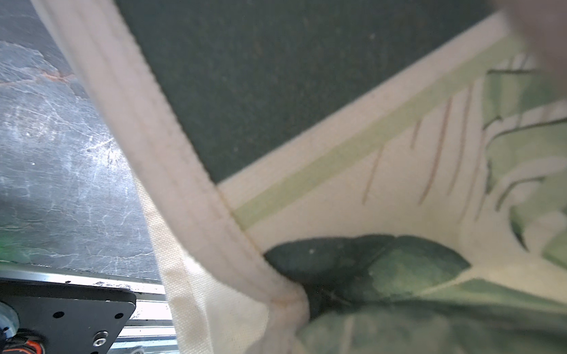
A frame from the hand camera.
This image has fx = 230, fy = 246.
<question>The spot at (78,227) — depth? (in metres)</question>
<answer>~0.173 m</answer>
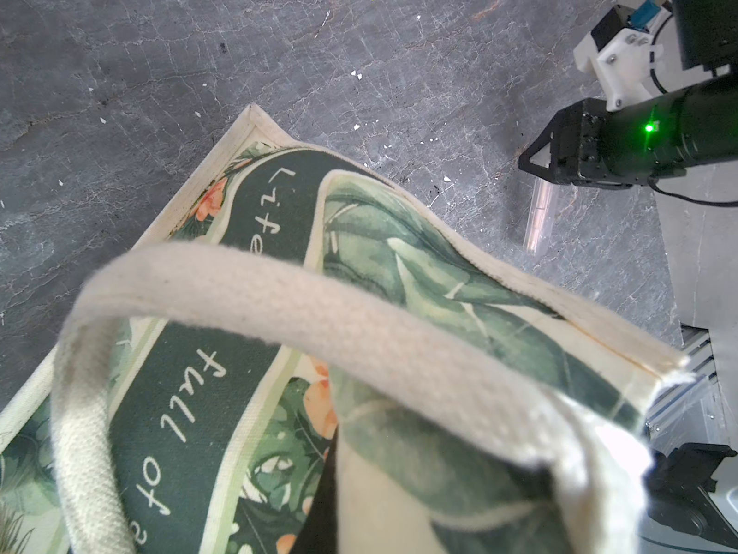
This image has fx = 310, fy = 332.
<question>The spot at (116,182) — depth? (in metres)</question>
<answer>~0.249 m</answer>
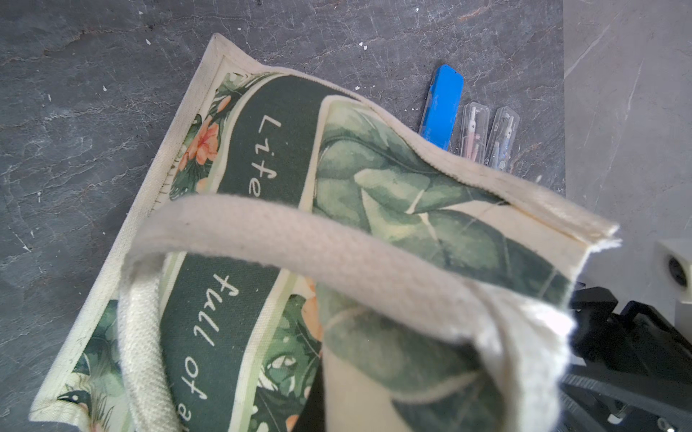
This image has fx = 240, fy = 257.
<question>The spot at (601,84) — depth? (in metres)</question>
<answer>~0.483 m</answer>
